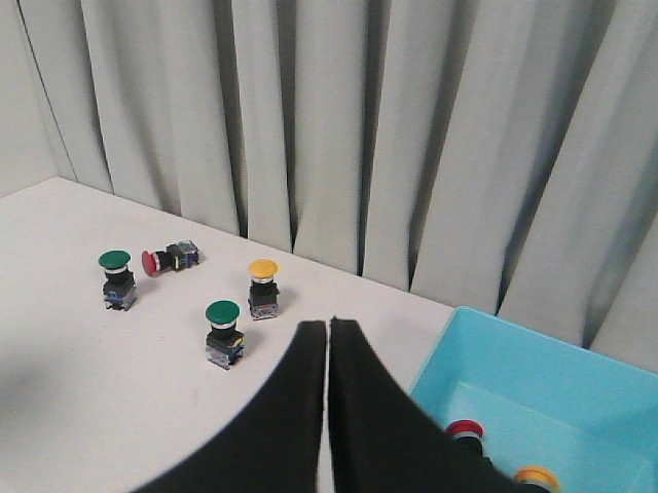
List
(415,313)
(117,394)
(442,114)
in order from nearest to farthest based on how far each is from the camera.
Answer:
1. (117,394)
2. (442,114)
3. (415,313)

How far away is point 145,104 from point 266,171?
9.88 inches

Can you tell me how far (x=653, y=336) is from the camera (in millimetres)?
615

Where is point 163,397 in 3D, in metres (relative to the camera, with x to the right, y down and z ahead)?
(-0.181, 0.183, 0.569)

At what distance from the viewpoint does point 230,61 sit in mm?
726

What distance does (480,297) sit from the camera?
2.316ft

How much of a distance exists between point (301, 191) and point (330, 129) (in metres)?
0.136

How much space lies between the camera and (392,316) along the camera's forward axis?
0.711 m

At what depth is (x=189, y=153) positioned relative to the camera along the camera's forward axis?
0.823 m

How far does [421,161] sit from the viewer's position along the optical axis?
2.130 ft

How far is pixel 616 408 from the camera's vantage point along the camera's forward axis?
1.724ft

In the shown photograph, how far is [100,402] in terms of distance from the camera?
1.837 ft

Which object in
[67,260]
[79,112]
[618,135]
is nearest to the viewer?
[618,135]

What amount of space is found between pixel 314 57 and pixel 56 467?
0.530 m

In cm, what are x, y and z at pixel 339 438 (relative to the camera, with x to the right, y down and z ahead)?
(0.2, 3.6, 8.9)

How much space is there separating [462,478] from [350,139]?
2.073 ft

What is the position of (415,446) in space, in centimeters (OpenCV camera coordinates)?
(1.2, 2.8, 6.7)

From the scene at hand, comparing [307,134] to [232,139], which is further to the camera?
[232,139]

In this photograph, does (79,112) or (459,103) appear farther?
(79,112)

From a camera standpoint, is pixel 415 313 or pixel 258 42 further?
pixel 415 313

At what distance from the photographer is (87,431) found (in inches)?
20.77

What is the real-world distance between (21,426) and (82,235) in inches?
14.88

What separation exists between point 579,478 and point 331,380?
1.729 ft
